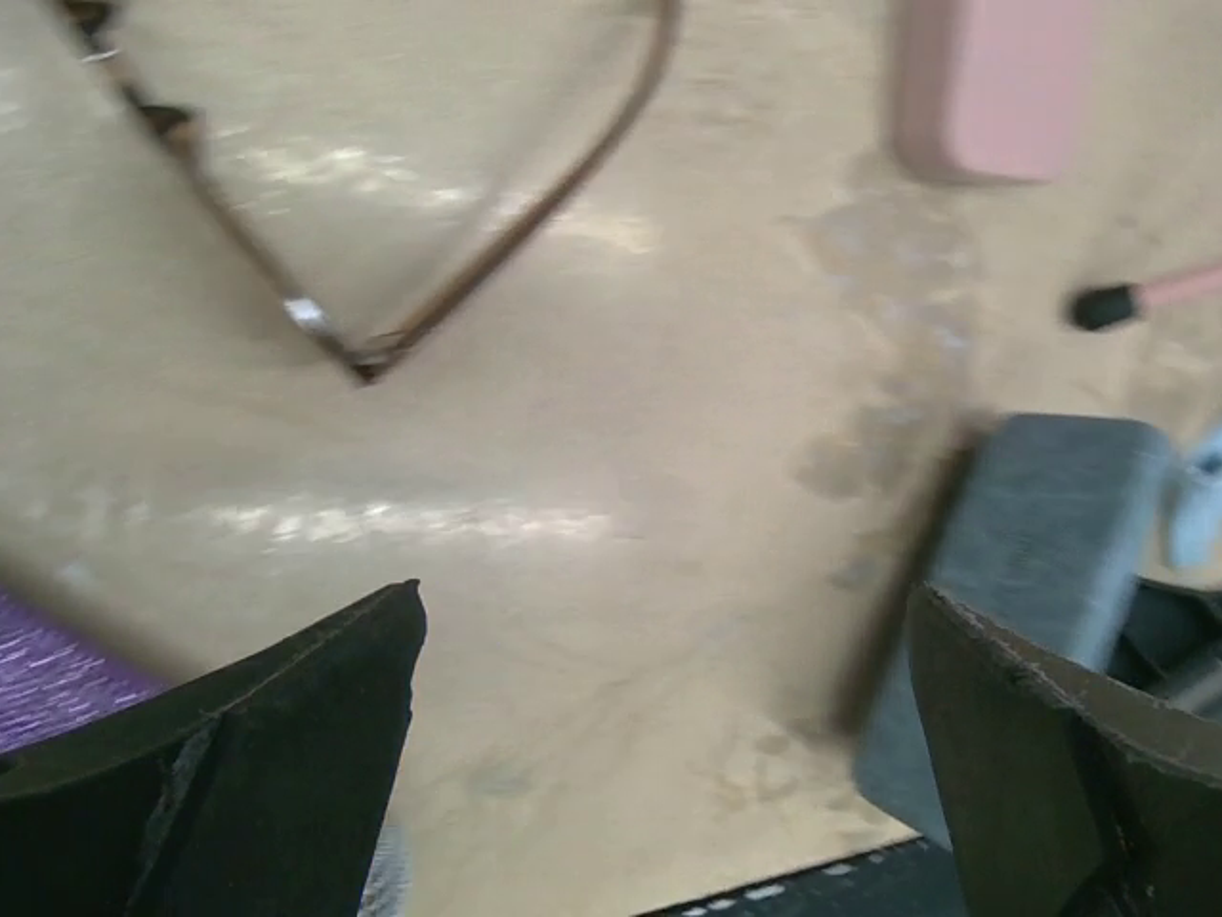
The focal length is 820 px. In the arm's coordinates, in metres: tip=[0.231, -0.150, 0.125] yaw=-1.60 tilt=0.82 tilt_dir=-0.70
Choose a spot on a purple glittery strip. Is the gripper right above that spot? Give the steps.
Purple glittery strip: at (0, 679)
Going straight down, the gripper lands at: (462, 475)
Offset right in the picture ≈ -0.104 m
Offset up in the picture ≈ -0.023 m
Picture right, in the arm's axes = (cos(yaw), sin(yaw)) = (cos(-1.60), sin(-1.60)) = (-0.029, -1.000)
Picture up, in the arm's axes = (-sin(yaw), cos(yaw)) = (1.000, -0.029)
Move = offset right * picture right + offset up * picture up = -0.104 * (-0.029, -1.000) + (-0.023) * (1.000, -0.029) = (-0.020, 0.105) m
Target = tip + move = (0.231, -0.150) + (-0.020, 0.105) = (0.211, -0.045) m
Distance to move = sqrt((-0.020)^2 + 0.105^2) = 0.107 m
Lined up (within 0.02 m)? 0.107 >= 0.02, so no
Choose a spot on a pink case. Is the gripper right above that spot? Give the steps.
Pink case: at (995, 56)
Going straight down, the gripper lands at: (462, 475)
Offset right in the picture ≈ 0.171 m
Offset up in the picture ≈ 0.130 m
Picture right, in the arm's axes = (cos(yaw), sin(yaw)) = (cos(-1.60), sin(-1.60)) = (-0.029, -1.000)
Picture up, in the arm's axes = (-sin(yaw), cos(yaw)) = (1.000, -0.029)
Move = offset right * picture right + offset up * picture up = 0.171 * (-0.029, -1.000) + 0.130 * (1.000, -0.029) = (0.125, -0.175) m
Target = tip + move = (0.231, -0.150) + (0.125, -0.175) = (0.356, -0.325) m
Distance to move = sqrt(0.125^2 + (-0.175)^2) = 0.215 m
Lined up (within 0.02 m)? 0.215 >= 0.02, so no
